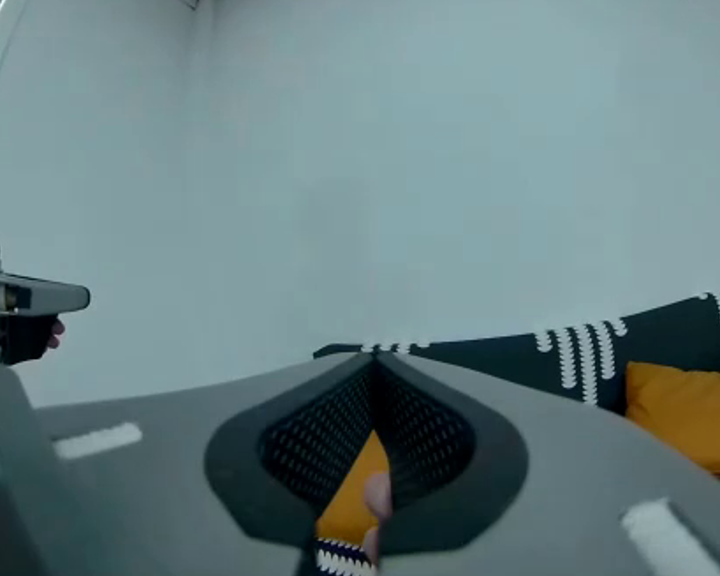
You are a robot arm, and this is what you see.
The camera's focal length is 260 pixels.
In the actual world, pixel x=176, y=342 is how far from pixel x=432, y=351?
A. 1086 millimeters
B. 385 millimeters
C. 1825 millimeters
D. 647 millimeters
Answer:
A. 1086 millimeters
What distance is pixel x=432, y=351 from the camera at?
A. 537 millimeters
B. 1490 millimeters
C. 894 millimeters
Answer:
C. 894 millimeters
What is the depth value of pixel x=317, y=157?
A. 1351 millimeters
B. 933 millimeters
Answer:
B. 933 millimeters
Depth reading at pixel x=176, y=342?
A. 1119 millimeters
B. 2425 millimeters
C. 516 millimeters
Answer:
A. 1119 millimeters
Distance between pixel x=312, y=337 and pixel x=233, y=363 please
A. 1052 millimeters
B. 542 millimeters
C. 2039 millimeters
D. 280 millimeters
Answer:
B. 542 millimeters
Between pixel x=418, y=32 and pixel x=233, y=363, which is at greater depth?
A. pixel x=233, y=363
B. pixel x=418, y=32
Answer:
A. pixel x=233, y=363
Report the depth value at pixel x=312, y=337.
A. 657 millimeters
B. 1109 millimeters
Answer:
B. 1109 millimeters
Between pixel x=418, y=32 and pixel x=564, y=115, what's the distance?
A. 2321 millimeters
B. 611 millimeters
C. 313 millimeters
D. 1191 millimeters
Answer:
B. 611 millimeters
